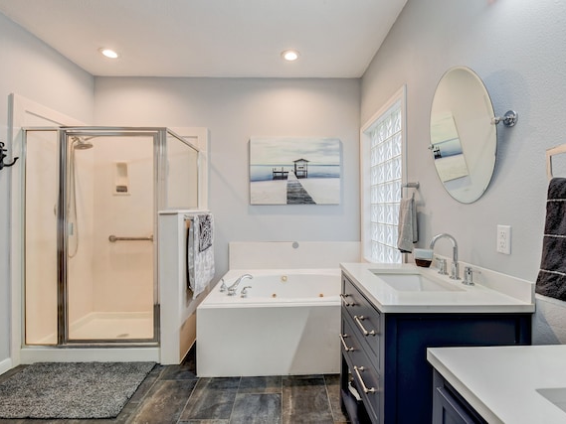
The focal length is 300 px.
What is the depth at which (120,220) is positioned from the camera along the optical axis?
9.38ft

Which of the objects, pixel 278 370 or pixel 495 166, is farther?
pixel 278 370

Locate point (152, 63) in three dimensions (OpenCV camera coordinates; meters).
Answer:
(-1.27, -1.46, 2.94)

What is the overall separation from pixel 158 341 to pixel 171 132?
1721mm

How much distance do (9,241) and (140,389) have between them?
1503 mm

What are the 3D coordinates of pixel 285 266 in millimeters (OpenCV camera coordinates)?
(36, 595, 3229)

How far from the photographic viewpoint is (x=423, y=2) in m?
1.82

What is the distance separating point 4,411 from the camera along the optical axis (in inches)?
70.3

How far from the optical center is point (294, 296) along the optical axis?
9.96 feet

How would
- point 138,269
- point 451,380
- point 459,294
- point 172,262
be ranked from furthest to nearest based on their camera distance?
1. point 138,269
2. point 172,262
3. point 459,294
4. point 451,380

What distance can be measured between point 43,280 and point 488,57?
3374 mm

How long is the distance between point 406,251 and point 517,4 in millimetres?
1329

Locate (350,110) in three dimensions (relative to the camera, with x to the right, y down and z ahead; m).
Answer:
(0.75, -1.12, 3.25)

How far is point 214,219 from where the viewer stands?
10.6 ft

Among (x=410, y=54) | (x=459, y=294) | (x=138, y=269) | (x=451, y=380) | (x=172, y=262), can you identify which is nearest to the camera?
(x=451, y=380)

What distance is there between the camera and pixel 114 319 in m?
2.88

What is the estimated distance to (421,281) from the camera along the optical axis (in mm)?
1566

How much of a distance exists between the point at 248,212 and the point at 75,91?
206 cm

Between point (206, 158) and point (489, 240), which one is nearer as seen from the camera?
point (489, 240)

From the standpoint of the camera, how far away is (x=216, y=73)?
3.16 meters

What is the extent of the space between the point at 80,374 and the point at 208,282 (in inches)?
44.1

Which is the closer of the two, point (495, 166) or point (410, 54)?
point (495, 166)

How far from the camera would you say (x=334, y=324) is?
218cm
